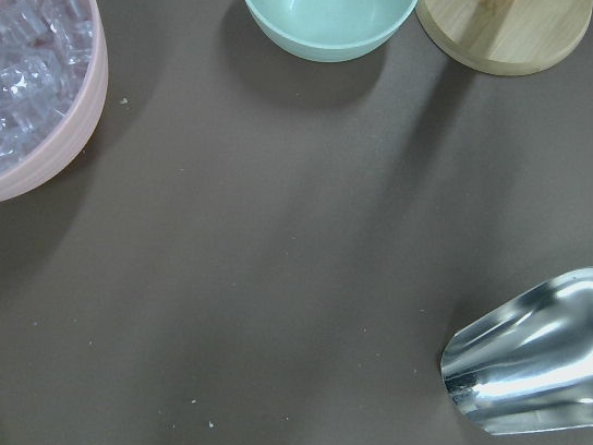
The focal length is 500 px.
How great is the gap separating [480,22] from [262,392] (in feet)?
1.09

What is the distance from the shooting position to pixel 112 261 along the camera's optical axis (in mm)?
367

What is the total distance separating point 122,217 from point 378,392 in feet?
0.73

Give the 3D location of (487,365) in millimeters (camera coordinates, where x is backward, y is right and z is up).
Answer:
(-342, 130, -97)

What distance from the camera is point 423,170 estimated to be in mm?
385

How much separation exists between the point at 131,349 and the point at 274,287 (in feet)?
0.35

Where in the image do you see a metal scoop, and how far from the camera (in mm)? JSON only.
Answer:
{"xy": [556, 356], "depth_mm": 338}

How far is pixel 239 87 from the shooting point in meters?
0.40

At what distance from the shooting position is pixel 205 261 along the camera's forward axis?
0.37 m

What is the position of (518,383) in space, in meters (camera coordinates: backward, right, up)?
(-0.338, 0.149, -0.108)

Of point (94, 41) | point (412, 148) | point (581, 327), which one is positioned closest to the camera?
point (94, 41)

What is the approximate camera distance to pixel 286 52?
405mm

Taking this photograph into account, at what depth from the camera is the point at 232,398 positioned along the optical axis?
34.9cm

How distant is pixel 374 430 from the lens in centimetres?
34.5

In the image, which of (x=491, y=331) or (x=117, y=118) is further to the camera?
(x=117, y=118)

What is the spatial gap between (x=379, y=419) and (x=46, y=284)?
25.2 cm

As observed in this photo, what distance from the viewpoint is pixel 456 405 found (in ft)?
1.14
